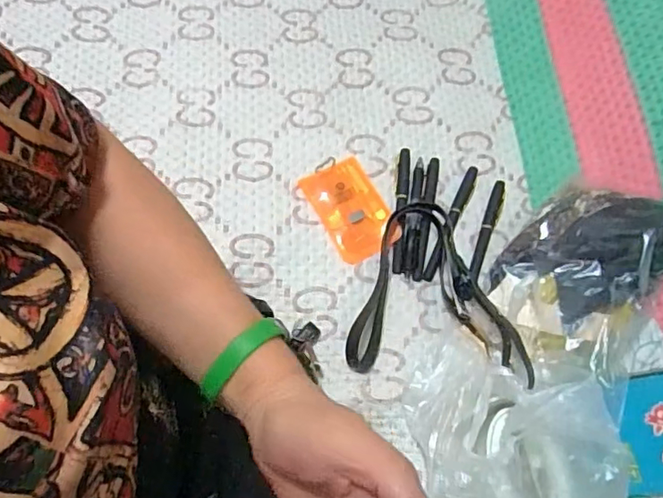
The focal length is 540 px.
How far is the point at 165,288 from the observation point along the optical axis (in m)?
0.308

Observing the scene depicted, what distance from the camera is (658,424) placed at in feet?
1.583

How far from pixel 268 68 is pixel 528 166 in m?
0.318

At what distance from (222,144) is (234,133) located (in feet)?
0.065

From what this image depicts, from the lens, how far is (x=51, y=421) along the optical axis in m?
0.202

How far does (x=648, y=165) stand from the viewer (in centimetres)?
57.7

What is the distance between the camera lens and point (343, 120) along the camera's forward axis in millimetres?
614

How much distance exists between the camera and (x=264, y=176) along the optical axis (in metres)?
0.574

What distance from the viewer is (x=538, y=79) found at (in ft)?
2.138

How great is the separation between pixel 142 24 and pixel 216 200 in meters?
0.256

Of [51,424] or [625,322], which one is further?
[625,322]

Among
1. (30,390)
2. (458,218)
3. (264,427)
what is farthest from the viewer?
(458,218)

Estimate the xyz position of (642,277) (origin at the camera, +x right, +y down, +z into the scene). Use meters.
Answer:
(0.276, 0.025, 0.506)

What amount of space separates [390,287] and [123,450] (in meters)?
0.342

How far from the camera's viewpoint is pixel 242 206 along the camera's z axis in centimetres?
55.1

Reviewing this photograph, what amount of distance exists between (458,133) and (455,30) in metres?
0.148

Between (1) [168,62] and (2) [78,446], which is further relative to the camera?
(1) [168,62]

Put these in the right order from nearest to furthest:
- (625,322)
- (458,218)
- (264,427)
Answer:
(264,427) → (625,322) → (458,218)

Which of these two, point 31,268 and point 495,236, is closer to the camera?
point 31,268

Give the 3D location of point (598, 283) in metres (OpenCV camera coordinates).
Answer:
(0.239, 0.031, 0.509)

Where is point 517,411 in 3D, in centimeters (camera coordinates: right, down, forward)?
(14.8, 13.1, 44.8)

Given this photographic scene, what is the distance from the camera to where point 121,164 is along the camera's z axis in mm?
333

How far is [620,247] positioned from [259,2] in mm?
489
